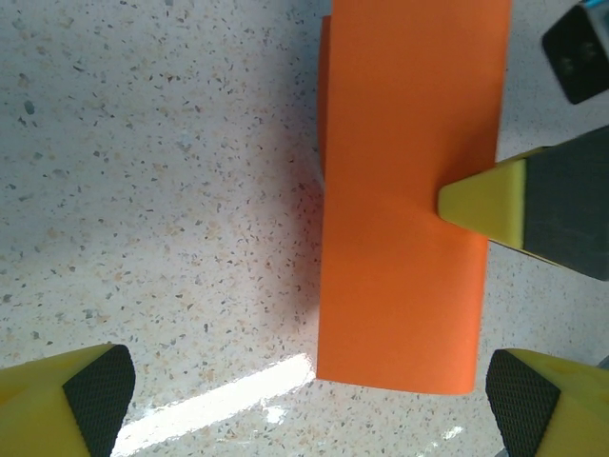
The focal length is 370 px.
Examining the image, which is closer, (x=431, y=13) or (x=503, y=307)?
(x=431, y=13)

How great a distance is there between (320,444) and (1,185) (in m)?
0.214

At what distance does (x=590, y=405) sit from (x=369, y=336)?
0.127 metres

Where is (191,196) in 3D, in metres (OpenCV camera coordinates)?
(-0.057, -0.016, 0.188)

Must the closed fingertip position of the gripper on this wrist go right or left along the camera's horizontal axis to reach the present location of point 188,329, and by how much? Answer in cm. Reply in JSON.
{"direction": "left", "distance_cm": 5.9}

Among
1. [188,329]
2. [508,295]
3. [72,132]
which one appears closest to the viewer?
[72,132]

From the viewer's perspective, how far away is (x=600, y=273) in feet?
0.451

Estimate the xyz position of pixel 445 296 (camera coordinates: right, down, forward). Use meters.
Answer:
(0.068, 0.033, 0.178)

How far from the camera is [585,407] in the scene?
61mm

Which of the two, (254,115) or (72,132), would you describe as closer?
(72,132)

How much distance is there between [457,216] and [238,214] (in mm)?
110

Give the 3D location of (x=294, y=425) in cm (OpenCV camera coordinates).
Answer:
(-0.6, 11.6, 21.7)

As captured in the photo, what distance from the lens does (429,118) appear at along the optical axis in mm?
172

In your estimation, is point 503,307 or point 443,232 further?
point 503,307

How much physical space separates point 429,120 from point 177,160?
0.405 feet

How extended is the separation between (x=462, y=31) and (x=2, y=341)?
0.233 meters

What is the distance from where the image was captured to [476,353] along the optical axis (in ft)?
0.604

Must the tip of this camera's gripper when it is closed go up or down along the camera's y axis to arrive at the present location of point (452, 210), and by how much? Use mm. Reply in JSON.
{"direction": "up", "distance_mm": 42}

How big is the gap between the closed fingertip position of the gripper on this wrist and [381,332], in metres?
0.100

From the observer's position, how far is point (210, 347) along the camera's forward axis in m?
0.191

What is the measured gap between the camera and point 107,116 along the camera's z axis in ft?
0.550

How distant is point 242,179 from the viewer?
20.4cm

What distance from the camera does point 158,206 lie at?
179mm

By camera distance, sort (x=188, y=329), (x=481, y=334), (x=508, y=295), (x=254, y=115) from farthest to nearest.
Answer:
(x=508, y=295) → (x=481, y=334) → (x=254, y=115) → (x=188, y=329)

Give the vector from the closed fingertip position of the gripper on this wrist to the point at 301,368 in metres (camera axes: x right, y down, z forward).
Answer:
(-0.003, 0.050, 0.127)

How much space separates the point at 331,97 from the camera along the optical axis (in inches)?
6.98

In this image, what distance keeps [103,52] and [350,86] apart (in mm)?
115
